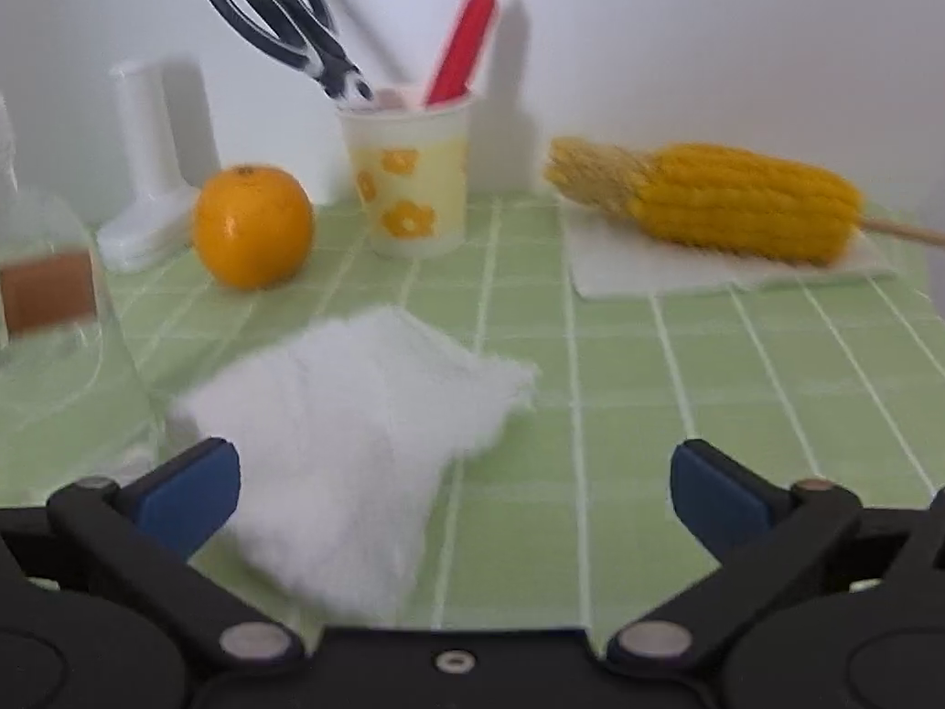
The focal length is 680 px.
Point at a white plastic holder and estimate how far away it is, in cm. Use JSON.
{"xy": [153, 225], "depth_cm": 37.0}
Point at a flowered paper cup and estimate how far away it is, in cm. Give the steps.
Location: (407, 155)
Edge pixels: (352, 169), (466, 176)
Span in pixels = sqrt((466 - 352)^2 + (176 - 169)^2) = 114 px
Physical span: about 5.5 cm
Distance = focal length * physical span / span in pixels = 680 * 5.5 / 114 = 32.8 cm
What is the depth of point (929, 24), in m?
0.31
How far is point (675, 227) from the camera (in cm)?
31.1
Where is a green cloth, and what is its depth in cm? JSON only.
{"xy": [849, 382], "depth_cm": 22.1}
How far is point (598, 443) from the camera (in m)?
0.21
